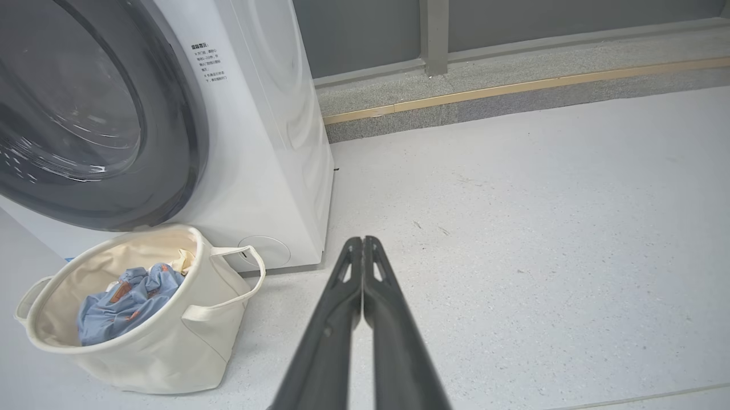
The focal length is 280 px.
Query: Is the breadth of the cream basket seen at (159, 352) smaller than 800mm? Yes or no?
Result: Yes.
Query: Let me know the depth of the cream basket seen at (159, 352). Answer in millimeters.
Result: ~395mm.
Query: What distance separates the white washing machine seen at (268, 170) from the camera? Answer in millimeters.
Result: ~477mm.
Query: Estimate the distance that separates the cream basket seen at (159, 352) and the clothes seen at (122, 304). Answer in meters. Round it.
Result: ~0.11m.
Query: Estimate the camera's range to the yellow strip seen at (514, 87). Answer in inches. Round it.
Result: ~40in.
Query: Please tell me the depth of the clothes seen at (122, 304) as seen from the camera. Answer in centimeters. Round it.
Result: ~43cm.
